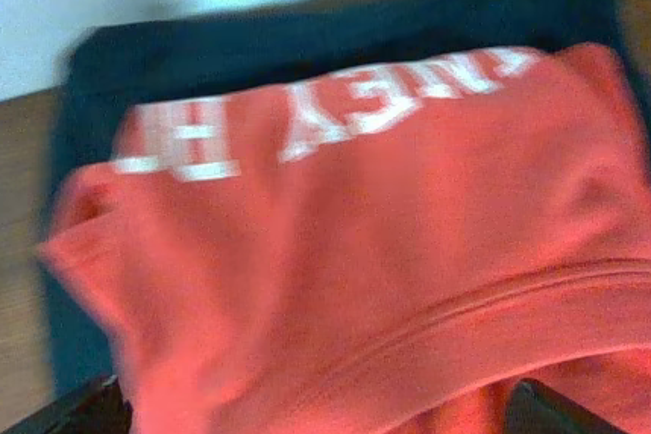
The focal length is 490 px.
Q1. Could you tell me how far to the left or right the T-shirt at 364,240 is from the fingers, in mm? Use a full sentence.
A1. The left-right offset of the T-shirt at 364,240 with respect to the end effector is 16 millimeters right.

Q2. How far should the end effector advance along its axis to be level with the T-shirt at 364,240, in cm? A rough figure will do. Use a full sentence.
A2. Along the gripper's pointing direction, the T-shirt at 364,240 lies ahead of the fingertips by 7 centimeters.

